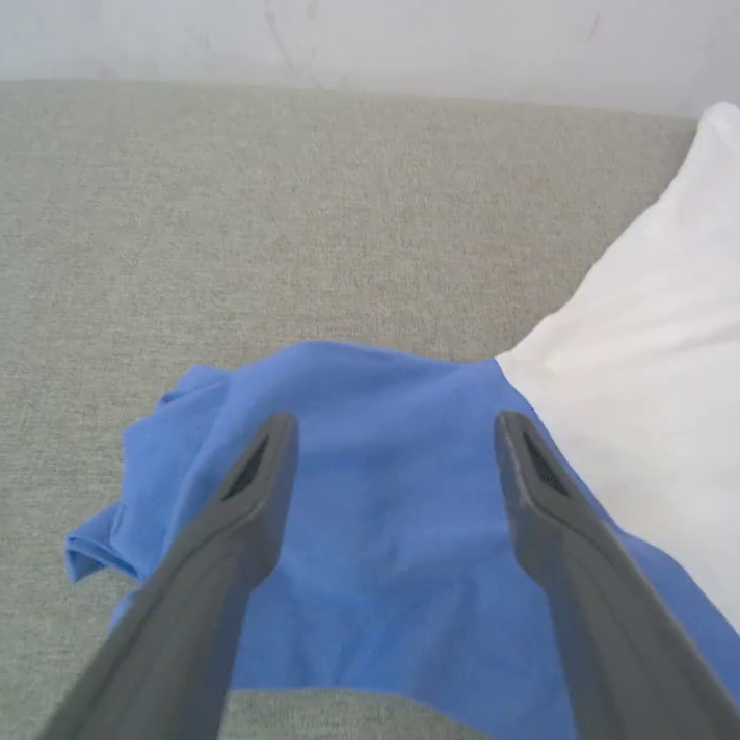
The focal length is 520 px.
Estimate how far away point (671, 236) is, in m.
0.273
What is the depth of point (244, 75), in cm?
46.0
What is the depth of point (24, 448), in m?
0.191
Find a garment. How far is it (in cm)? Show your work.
Position in the image: (398, 608)
Edges: (314, 686), (352, 345)
Size in the image = sqrt((352 - 314)^2 + (686 - 345)^2) = 343 px
True size: about 10.8 cm
Depth = focal length * true size / size in the image = 520 * 10.8 / 343 = 16.4 cm
